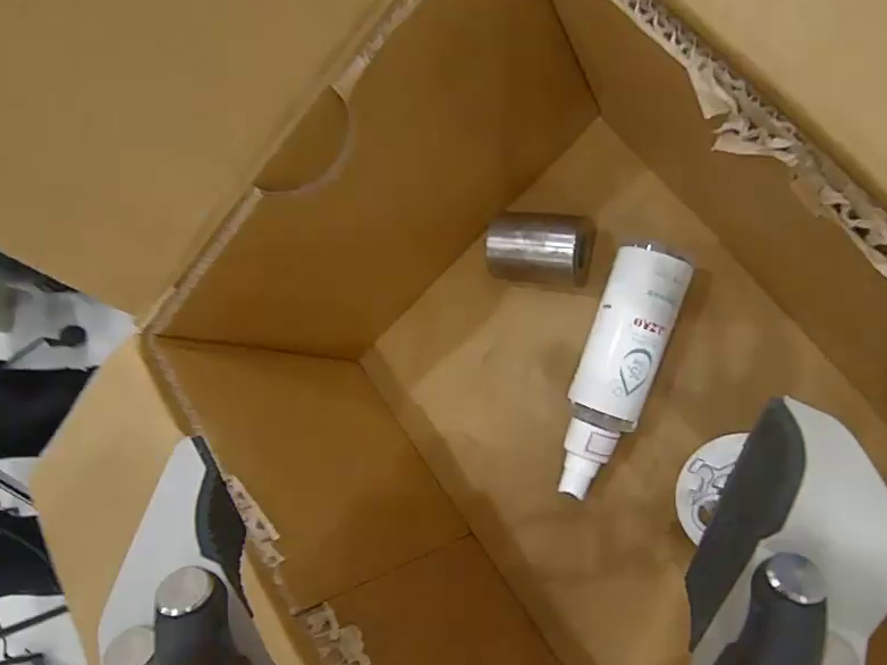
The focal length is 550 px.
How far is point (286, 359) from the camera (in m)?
0.313
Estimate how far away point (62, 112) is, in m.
0.172
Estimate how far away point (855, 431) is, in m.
0.265
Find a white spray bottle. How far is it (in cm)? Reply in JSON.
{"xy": [626, 346], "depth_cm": 26.9}
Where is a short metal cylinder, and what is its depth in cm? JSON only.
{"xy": [537, 250], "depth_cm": 30.0}
